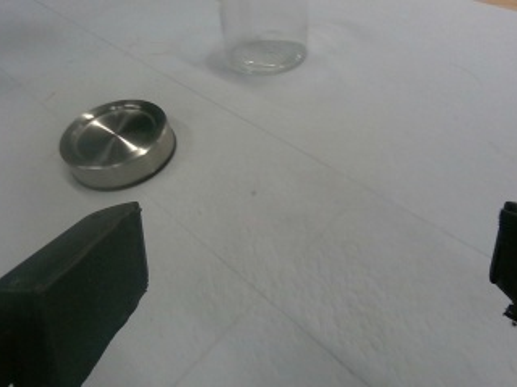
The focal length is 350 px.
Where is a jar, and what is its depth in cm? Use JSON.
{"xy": [264, 33], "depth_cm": 28.5}
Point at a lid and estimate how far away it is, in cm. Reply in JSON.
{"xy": [117, 144], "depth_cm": 22.9}
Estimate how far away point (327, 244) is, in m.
0.20
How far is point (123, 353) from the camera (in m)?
0.16
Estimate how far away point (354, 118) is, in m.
0.26
